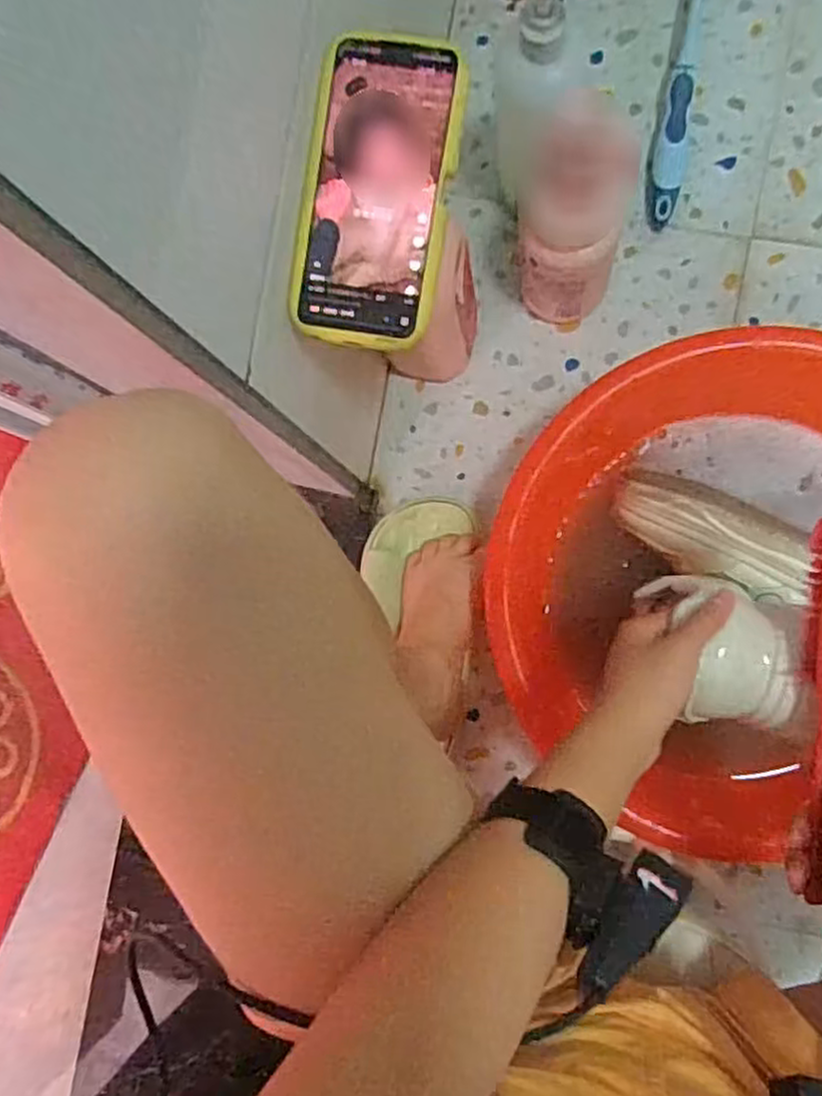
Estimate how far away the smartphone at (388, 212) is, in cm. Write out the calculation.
Opposite edges: (401, 36), (354, 348)
True size parallel to the image plane ≈ 18.1 cm
Size in the image = sqrt((401 - 354)^2 + (348 - 36)^2) = 316 px
Focal length ≈ 730 px
Distance = focal length * true size / size in the image = 730 * 18.1 / 316 = 41.8 cm
